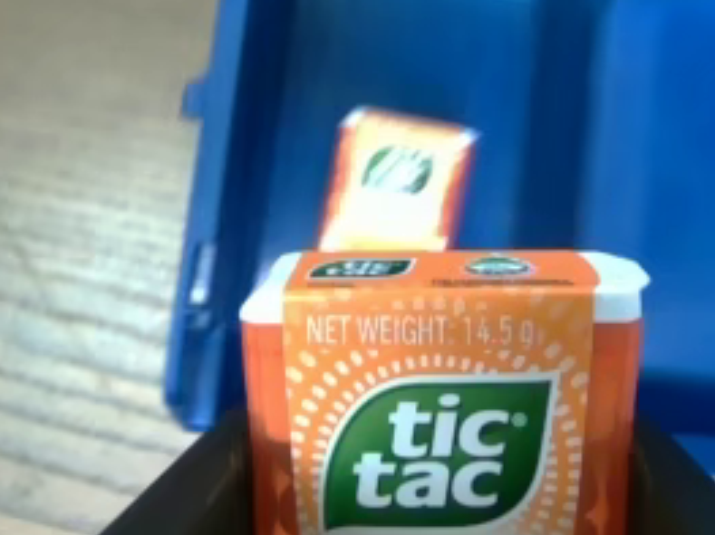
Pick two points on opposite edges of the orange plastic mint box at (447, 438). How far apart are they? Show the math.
True span ≈ 3.1 cm
Opposite edges: (254, 438), (629, 438)
Apparent span = 629 - 254 = 375 px
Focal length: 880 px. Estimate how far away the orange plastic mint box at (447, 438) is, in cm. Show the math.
Depth = focal length × true span / apparent span = 880 × 3.1 / 375 = 7.3 cm
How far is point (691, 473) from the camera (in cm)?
7.1
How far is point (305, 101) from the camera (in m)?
0.28
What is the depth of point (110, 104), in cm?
28.3
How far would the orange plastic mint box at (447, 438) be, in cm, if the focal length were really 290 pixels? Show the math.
Depth = focal length × true span / apparent span = 290 × 3.1 / 375 = 2.4 cm
